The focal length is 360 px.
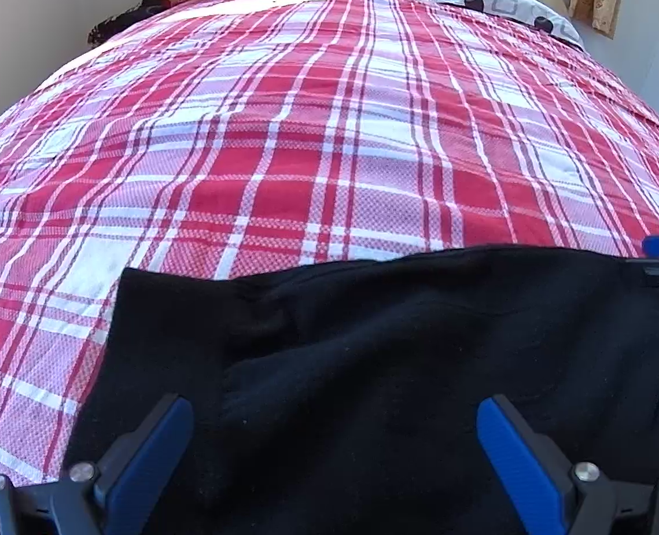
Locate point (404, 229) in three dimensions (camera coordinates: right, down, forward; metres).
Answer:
(0.042, -0.022, 0.197)

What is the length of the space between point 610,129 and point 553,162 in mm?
250

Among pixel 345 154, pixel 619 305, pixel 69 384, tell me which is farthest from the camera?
pixel 345 154

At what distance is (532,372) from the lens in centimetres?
13.6

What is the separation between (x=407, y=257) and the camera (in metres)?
0.169

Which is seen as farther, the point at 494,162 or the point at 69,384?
the point at 494,162

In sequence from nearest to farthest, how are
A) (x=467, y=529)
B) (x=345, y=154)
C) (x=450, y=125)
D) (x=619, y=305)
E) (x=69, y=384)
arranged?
(x=467, y=529) < (x=69, y=384) < (x=619, y=305) < (x=345, y=154) < (x=450, y=125)

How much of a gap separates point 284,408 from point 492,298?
11.1cm

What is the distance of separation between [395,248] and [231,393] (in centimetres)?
11.3

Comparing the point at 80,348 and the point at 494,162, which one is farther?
the point at 494,162

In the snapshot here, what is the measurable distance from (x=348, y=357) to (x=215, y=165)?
164 mm

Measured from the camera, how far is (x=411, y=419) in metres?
0.120

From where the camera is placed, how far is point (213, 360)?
0.420ft

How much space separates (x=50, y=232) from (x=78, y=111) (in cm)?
22.3

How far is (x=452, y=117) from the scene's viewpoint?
0.946ft

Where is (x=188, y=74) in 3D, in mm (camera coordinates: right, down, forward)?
(-154, -217, 330)

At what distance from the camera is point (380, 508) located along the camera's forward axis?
97mm

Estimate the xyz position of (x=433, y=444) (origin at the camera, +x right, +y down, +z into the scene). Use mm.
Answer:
(38, 64, 114)

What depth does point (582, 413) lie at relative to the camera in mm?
116

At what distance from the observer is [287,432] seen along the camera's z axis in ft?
0.359

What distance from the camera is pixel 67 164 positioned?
238mm

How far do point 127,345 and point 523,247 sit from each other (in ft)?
0.648

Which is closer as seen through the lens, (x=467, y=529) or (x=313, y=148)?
(x=467, y=529)
